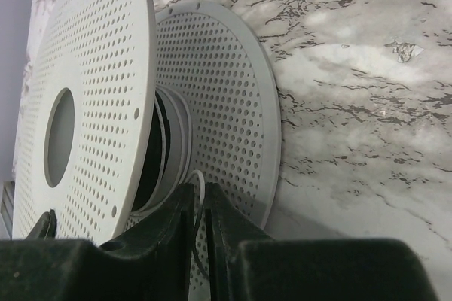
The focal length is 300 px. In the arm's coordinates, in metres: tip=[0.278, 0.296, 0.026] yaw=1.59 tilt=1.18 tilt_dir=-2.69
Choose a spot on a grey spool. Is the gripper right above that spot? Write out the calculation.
Grey spool: pixel (212, 59)
Spot straight below the gripper: (200, 191)
Gap right in the picture: about -0.003 m
Gap up in the picture: about 0.074 m
Picture right, in the arm's axes = (cos(yaw), sin(yaw)) = (cos(1.59), sin(1.59)) = (-0.019, 1.000)
Picture up, in the arm's axes = (-sin(yaw), cos(yaw)) = (-1.000, -0.019)
Move = gap right * picture right + gap up * picture up = -0.003 * (-0.019, 1.000) + 0.074 * (-1.000, -0.019) = (-0.074, -0.004) m
Goal = tip + move = (0.278, 0.296) + (-0.074, -0.004) = (0.204, 0.292) m
Distance to move = sqrt((-0.074)^2 + (-0.004)^2) = 0.074 m
Lined up (within 0.02 m)? 0.074 >= 0.02, so no
